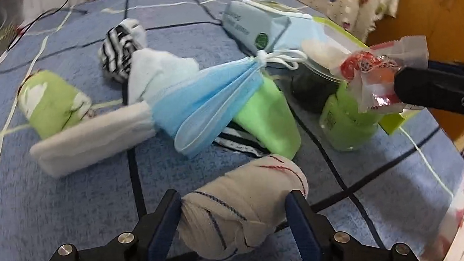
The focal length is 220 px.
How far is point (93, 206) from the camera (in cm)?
13.1
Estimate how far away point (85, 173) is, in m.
0.145
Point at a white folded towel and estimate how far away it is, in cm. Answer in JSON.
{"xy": [90, 142], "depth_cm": 13.2}
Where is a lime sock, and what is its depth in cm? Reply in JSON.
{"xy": [269, 120], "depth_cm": 17.0}
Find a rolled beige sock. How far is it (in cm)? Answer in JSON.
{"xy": [240, 206], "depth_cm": 10.7}
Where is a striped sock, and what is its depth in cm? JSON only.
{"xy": [119, 53], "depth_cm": 17.0}
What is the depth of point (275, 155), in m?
0.137
